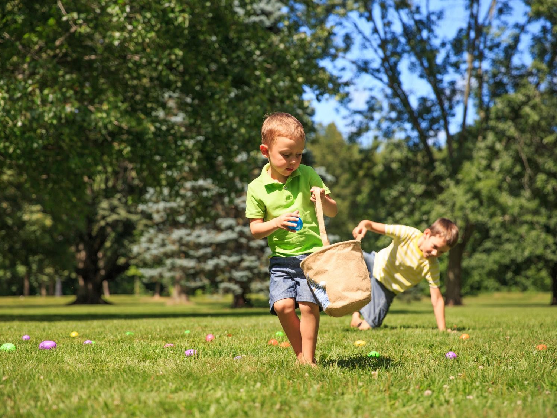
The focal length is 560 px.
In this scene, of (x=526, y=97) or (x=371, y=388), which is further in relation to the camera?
(x=526, y=97)

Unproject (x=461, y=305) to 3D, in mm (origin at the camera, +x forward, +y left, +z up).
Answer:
(21734, -7038, -3724)

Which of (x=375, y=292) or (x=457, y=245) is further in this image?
(x=457, y=245)

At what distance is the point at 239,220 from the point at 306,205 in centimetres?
1465

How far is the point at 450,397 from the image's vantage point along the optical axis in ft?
9.43

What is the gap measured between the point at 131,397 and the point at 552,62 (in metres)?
20.0

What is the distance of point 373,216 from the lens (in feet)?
75.2

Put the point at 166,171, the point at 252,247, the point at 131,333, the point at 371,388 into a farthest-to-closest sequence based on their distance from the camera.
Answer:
1. the point at 252,247
2. the point at 166,171
3. the point at 131,333
4. the point at 371,388

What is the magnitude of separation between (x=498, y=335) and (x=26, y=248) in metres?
19.8

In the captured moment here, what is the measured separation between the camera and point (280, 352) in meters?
4.45

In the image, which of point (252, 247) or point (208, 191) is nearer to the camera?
point (208, 191)

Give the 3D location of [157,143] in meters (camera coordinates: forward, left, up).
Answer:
(11.18, 2.40, 1.30)

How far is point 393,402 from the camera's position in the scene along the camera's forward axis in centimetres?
275

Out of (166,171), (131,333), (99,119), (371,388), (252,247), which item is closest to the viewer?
(371,388)

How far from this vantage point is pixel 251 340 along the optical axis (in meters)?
5.35

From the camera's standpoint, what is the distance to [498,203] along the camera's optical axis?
18.2 m

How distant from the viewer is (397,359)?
4090 millimetres

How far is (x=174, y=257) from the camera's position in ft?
64.0

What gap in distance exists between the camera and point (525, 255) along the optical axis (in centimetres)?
2147

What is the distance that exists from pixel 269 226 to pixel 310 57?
34.4ft

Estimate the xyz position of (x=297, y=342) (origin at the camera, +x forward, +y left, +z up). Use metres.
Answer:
(3.81, -0.13, -0.90)

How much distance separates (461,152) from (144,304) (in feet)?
60.3

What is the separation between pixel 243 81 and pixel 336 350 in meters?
9.16
